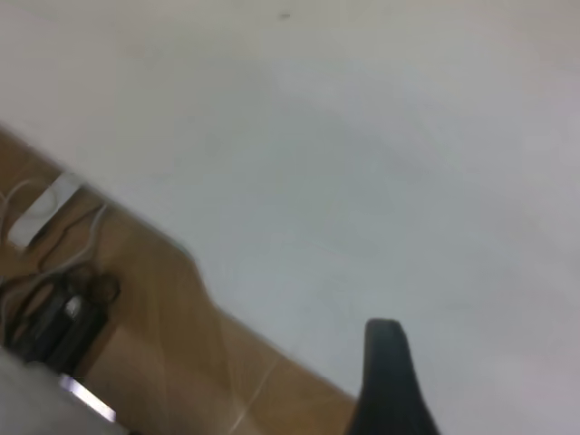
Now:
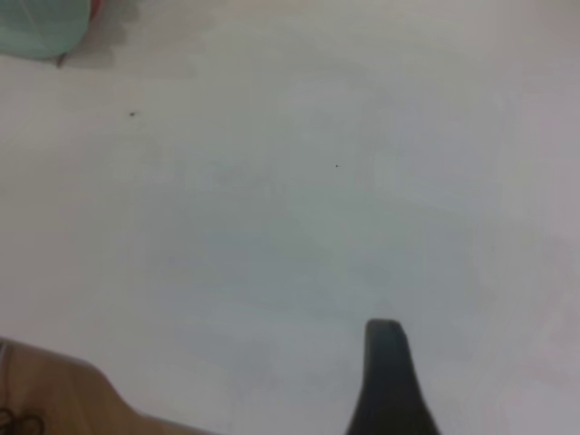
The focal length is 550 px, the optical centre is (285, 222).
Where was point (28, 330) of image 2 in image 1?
[143, 204]
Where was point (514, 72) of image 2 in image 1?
out of view
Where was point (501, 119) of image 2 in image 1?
out of view
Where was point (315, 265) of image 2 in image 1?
[428, 222]
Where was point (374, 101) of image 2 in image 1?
[543, 64]
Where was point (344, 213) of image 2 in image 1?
[474, 177]
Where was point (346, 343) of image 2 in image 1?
[438, 307]
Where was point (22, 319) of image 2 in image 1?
[140, 192]
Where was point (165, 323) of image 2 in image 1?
[266, 235]
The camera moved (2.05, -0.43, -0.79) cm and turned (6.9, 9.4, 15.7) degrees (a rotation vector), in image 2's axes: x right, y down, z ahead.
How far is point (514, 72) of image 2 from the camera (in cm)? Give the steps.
Match in image 1: out of view, so can't triangulate
Estimated depth ~ 60.7 cm
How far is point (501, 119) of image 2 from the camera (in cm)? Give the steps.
Match in image 1: out of view, so can't triangulate
Estimated depth ~ 57.2 cm
